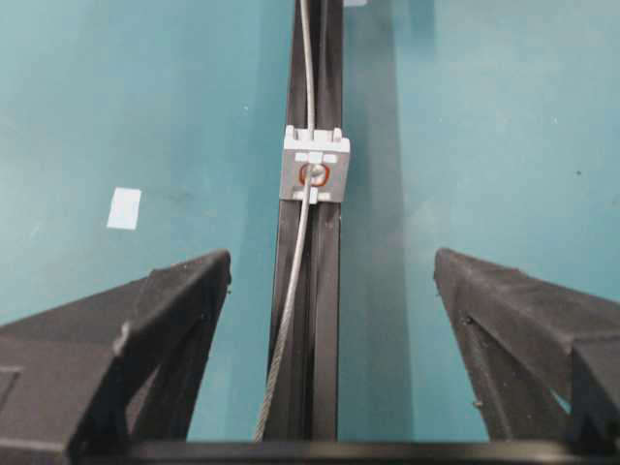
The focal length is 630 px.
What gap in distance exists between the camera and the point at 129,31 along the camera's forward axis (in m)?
0.289

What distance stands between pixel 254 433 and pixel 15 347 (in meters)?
0.133

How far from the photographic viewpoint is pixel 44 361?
76mm

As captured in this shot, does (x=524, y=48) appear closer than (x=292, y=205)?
No

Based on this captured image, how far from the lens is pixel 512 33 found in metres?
0.301

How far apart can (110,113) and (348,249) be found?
11.7 cm

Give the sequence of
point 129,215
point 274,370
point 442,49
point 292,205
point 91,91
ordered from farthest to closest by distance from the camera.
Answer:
point 442,49 > point 91,91 > point 129,215 > point 292,205 > point 274,370

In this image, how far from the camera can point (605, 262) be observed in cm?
23.9

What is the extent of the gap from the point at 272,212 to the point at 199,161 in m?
0.038

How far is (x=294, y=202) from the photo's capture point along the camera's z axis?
7.93 inches

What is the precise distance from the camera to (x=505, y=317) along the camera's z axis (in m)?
0.102

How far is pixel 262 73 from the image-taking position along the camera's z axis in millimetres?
280

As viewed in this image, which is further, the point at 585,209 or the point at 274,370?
the point at 585,209

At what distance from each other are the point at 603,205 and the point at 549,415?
0.172 m

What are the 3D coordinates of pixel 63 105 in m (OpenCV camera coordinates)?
(-0.103, -0.058, 0.266)

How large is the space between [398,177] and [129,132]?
0.369 ft

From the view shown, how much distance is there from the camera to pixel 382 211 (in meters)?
0.247

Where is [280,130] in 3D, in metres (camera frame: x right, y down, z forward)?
(-0.011, -0.047, 0.264)

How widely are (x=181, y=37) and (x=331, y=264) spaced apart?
15.5 centimetres

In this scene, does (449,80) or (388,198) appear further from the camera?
(449,80)

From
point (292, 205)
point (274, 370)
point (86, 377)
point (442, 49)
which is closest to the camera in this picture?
point (86, 377)

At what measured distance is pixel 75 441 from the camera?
0.065 metres

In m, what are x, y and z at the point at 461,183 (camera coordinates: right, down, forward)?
(0.063, -0.024, 0.255)
